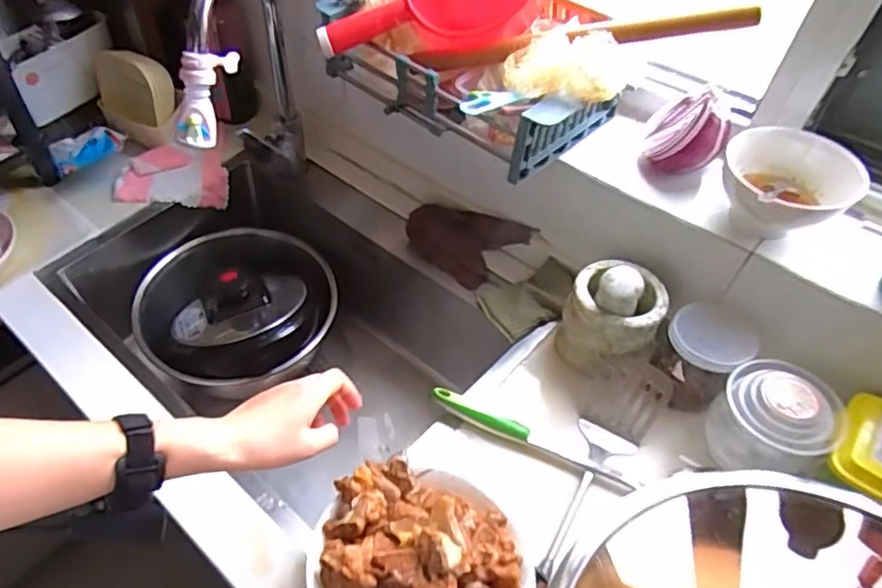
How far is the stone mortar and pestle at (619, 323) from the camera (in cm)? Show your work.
Edge pixels: (561, 316), (666, 316)
Physical size ≈ 12.2 cm
Size in the image = 666 − 561 = 105 px
Focal length ≈ 610 px
Distance from the camera = focal length × physical size / size in the image = 610 × 12.2 / 105 = 70.9 cm
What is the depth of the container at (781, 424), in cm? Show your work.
Edge pixels: (705, 420), (843, 420)
Physical size ≈ 14.2 cm
Size in the image = 843 − 705 = 138 px
Distance from the camera = focal length × physical size / size in the image = 610 × 14.2 / 138 = 62.8 cm
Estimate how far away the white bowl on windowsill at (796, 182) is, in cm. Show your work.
Edge pixels: (722, 181), (870, 181)
Physical size ≈ 15.5 cm
Size in the image = 870 − 722 = 148 px
Distance from the camera = focal length × physical size / size in the image = 610 × 15.5 / 148 = 63.9 cm
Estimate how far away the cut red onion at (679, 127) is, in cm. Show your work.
Edge pixels: (644, 135), (729, 135)
Physical size ≈ 9.6 cm
Size in the image = 729 − 644 = 85 px
Distance from the camera = focal length × physical size / size in the image = 610 × 9.6 / 85 = 68.9 cm
